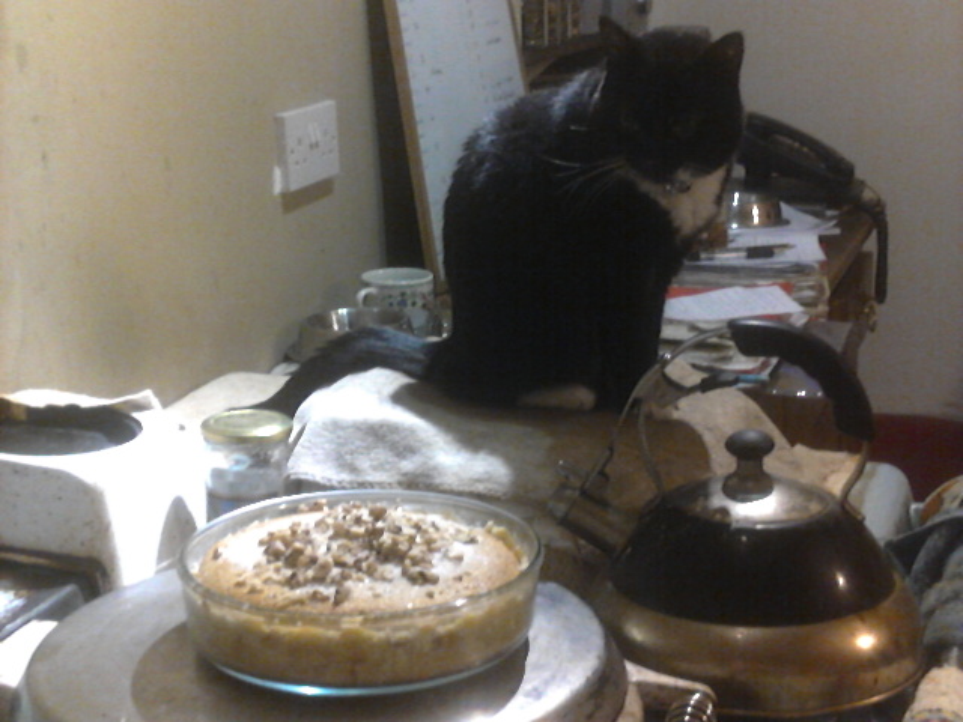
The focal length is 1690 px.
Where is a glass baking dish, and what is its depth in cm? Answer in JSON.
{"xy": [361, 632], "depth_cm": 98.6}
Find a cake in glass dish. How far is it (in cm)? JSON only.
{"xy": [360, 590], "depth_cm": 102.5}
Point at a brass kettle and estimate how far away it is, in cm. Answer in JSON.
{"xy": [754, 563], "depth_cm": 116.7}
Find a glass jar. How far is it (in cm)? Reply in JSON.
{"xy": [244, 458], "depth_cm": 135.5}
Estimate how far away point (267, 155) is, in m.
1.775
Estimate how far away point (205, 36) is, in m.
1.617
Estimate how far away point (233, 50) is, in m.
1.678
